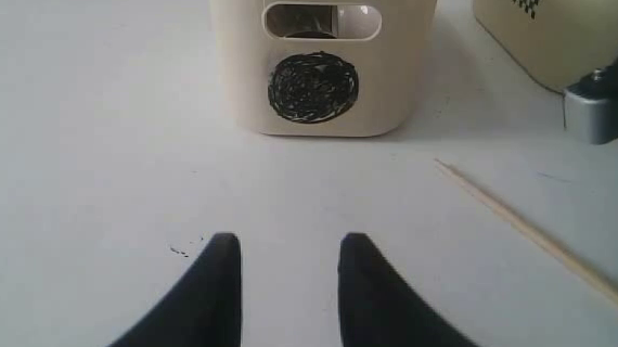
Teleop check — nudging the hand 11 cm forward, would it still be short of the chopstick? Yes
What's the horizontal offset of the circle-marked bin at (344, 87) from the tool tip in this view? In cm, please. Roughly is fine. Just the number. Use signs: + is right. 4
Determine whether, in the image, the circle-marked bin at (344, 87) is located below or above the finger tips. Above
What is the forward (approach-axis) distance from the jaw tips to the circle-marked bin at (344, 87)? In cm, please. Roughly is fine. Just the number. 28
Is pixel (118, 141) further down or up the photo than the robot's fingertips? Up
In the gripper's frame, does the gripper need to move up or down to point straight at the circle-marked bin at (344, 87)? down
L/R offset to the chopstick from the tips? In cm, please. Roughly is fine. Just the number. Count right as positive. 18
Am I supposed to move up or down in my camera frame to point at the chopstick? down
